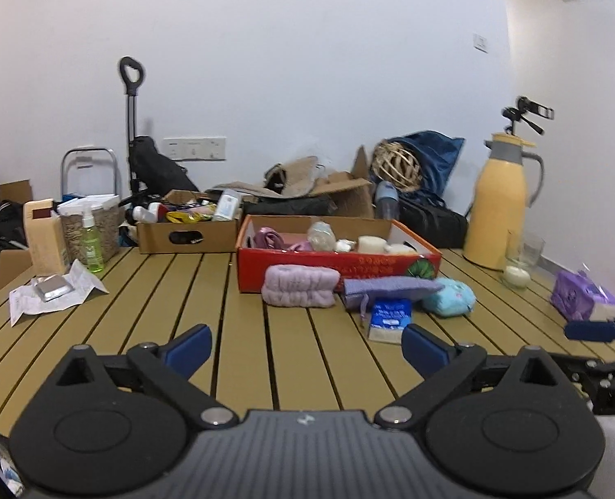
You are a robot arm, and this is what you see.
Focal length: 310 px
camera proximity point column 331, row 157 vs point column 436, row 286 - point column 436, row 286
point column 230, row 257 compared to point column 272, row 350, nearer - point column 272, row 350
depth of point column 393, row 23 - 39.7 inches
point column 167, row 135 depth - 40.8 inches
depth to point column 55, row 236 - 16.3 inches
line length point column 393, row 23 to point column 436, row 286 - 47.7 inches
point column 167, row 135 to point column 55, row 236 straight line - 29.7 inches
